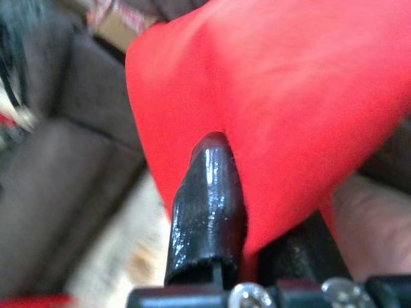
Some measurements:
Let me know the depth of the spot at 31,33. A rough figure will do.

Looking through the camera, the spot at 31,33 is about 78 cm away.

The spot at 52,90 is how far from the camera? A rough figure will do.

Seen from the camera, the spot at 52,90 lies at a depth of 78 cm.

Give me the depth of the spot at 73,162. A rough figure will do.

The depth of the spot at 73,162 is 86 cm.

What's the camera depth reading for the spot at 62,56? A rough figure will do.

The spot at 62,56 is at a depth of 77 cm.

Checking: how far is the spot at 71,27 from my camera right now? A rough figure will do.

From the look of it, the spot at 71,27 is 81 cm from the camera.

